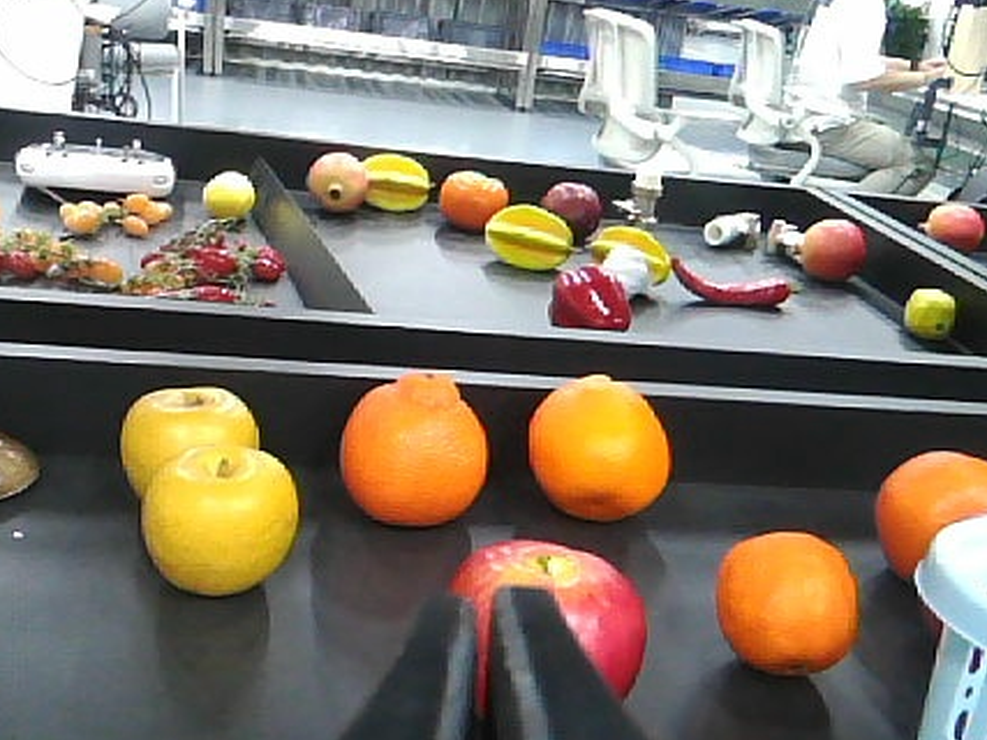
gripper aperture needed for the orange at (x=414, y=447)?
91 mm.
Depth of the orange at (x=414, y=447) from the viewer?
696 mm.
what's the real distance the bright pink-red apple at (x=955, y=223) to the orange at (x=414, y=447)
1194 mm.
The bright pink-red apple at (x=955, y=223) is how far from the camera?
1624 mm.
